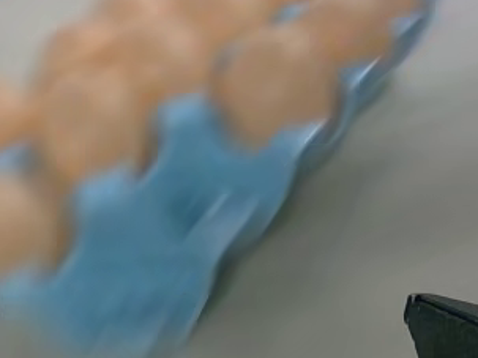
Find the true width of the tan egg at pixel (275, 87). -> It's about 41 mm across.
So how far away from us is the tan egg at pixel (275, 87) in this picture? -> Estimated at 227 mm.
